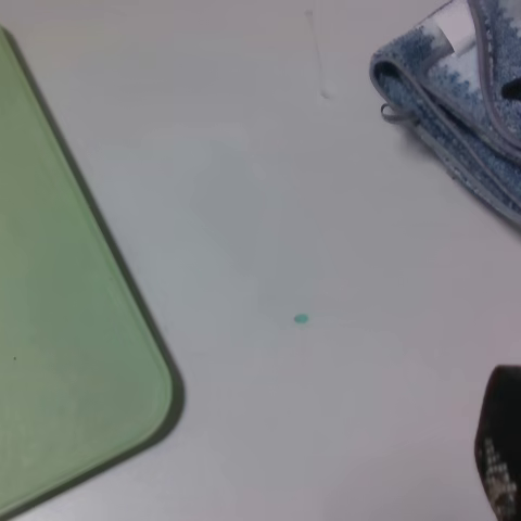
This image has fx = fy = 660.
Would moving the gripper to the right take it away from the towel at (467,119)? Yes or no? No
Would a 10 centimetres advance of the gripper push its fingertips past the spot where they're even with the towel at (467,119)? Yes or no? No
